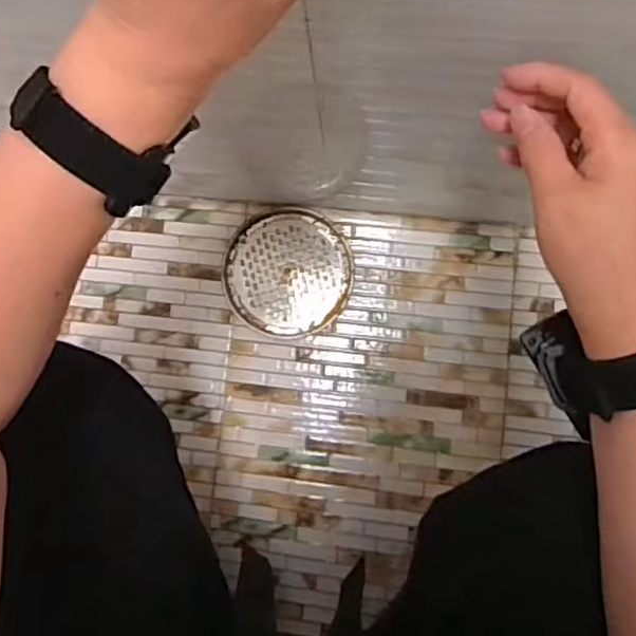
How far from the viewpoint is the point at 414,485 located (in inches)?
28.68

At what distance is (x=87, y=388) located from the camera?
0.458 meters

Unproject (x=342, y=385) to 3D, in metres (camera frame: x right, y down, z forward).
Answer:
(0.027, 0.073, 0.745)

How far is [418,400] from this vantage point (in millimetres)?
736

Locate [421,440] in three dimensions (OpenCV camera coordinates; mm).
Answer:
(109, 130, 733)

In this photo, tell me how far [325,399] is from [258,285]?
0.146 m

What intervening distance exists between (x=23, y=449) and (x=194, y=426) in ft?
1.173

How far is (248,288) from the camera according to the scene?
74.7cm

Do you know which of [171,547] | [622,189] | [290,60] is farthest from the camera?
[290,60]

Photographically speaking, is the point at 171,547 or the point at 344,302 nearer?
the point at 171,547

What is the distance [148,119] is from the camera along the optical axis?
257 mm

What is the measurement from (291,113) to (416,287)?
0.238m

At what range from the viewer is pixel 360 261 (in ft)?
2.452

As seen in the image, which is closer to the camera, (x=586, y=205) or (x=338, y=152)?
(x=586, y=205)

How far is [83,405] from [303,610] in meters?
0.401

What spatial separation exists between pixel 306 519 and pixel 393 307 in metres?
0.246

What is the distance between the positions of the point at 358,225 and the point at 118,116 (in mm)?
512

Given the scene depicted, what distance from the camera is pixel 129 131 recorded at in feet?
0.841

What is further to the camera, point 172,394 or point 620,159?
point 172,394

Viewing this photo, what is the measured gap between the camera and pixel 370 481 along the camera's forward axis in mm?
735

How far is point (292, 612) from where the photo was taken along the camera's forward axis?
0.730 m

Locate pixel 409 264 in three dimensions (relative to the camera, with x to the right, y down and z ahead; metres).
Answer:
(0.100, -0.059, 0.742)

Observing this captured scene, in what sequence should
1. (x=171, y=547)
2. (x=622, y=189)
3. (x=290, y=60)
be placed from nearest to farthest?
(x=622, y=189)
(x=171, y=547)
(x=290, y=60)
